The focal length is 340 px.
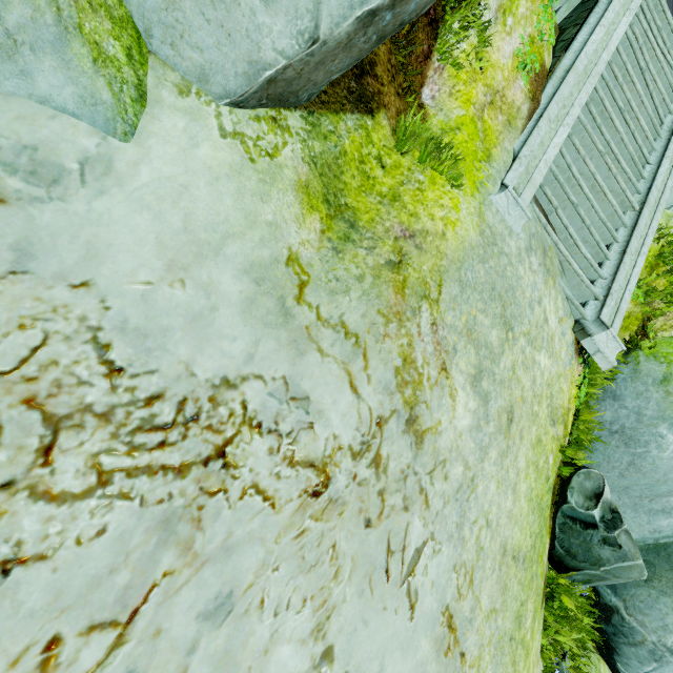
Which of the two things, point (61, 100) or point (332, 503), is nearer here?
point (61, 100)

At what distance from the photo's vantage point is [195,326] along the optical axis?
1.88 metres

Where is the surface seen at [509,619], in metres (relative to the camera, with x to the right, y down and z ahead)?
(1.75, 2.86, 3.40)

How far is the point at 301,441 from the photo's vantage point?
2137 mm

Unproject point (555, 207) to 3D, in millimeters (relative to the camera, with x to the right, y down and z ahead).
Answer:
(3103, -1823, 4762)

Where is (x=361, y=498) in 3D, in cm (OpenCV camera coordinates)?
(17, 111, 230)

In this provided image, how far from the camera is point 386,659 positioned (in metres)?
2.23

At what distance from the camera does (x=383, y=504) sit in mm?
2385

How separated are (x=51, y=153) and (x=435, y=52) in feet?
12.8

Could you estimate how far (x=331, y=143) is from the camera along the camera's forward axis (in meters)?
2.51

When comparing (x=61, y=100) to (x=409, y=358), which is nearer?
(x=61, y=100)

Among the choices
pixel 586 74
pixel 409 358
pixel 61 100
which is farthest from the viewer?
pixel 586 74

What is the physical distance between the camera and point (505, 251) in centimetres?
378

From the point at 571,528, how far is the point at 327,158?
497 cm

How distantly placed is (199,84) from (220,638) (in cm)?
308

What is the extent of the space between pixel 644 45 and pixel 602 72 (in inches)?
84.9

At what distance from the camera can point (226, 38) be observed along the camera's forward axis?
1.80 metres

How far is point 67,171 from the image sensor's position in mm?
1634

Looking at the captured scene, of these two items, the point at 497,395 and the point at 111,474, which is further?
the point at 497,395

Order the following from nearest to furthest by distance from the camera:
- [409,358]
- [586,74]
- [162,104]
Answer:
1. [162,104]
2. [409,358]
3. [586,74]

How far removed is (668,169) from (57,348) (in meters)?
9.15

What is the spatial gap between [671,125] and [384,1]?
8.05 m

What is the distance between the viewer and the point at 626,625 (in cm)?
590
